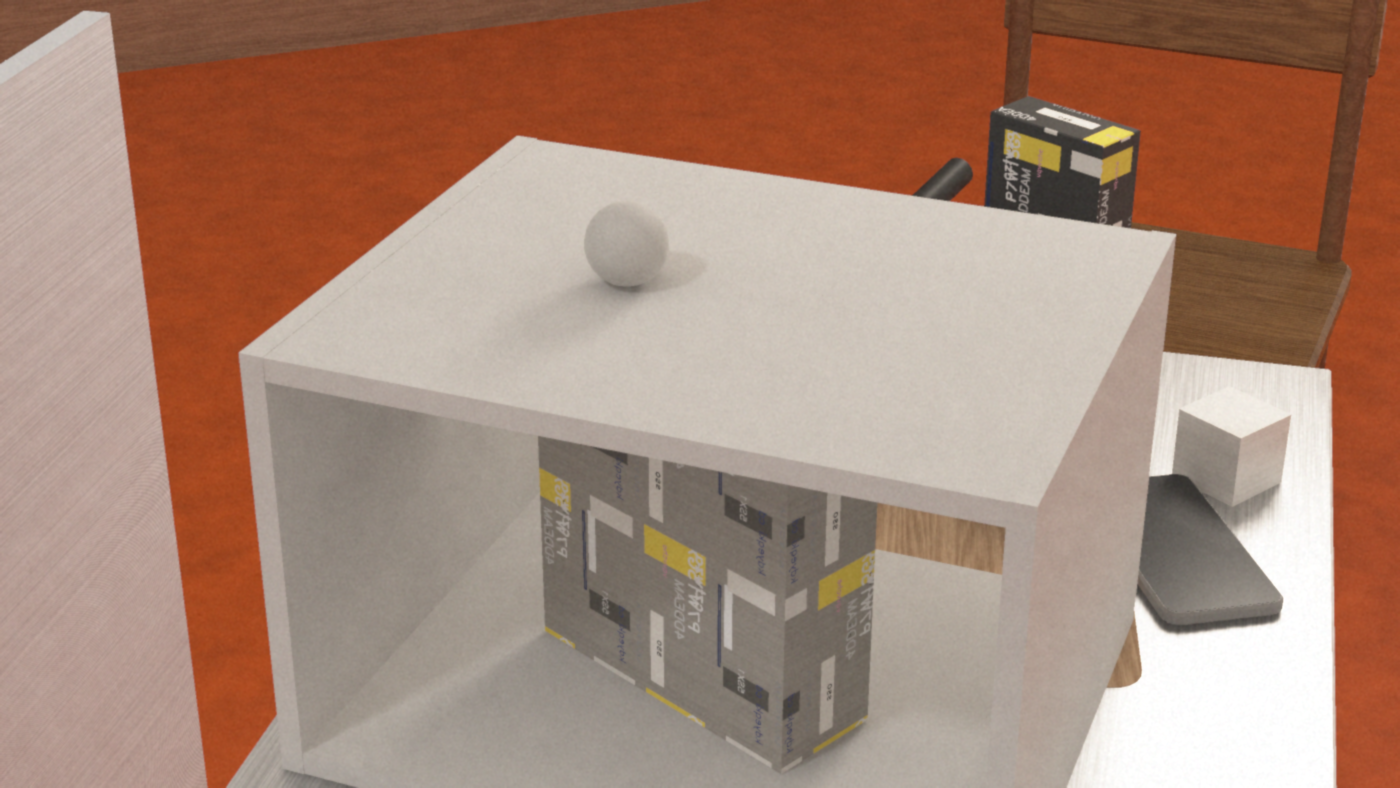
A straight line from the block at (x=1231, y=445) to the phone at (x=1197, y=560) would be 0.09 meters long.
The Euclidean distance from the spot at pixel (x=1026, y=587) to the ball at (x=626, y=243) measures 0.26 meters.
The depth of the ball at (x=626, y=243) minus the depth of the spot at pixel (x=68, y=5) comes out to -3.34 meters.
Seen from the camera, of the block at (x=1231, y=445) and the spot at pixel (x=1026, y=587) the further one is the block at (x=1231, y=445).
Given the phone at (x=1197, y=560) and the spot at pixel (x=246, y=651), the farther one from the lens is the spot at pixel (x=246, y=651).
